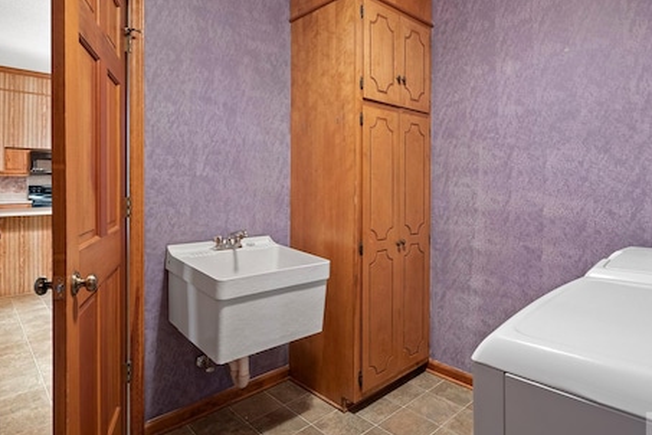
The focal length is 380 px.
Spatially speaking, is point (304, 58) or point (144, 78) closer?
point (144, 78)

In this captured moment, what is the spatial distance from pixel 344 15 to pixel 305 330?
1.65 m

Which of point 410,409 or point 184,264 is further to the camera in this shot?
point 410,409

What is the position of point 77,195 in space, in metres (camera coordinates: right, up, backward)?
(-0.67, 0.06, -1.05)

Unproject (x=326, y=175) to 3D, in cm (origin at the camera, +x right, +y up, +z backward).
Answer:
(0, 25, -217)

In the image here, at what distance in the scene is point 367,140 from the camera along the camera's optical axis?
80.8 inches

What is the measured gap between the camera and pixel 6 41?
357cm

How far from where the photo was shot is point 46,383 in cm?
256

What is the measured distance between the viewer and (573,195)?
189 centimetres

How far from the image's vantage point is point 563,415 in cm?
63

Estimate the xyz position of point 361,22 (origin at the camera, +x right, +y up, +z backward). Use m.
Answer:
(0.19, 1.04, -1.95)

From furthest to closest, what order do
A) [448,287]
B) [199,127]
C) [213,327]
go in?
[448,287], [199,127], [213,327]

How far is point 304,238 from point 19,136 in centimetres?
415

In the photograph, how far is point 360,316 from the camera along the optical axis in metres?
2.11

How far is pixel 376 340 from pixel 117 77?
6.00ft

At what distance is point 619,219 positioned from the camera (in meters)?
1.76

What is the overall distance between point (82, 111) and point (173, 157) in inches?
31.0

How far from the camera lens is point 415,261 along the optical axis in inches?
95.0

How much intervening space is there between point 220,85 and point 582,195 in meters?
1.96

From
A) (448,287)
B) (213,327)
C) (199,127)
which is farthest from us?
(448,287)

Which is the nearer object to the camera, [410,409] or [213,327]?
[213,327]

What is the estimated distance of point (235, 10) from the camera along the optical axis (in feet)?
6.82

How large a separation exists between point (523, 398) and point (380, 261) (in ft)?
4.98
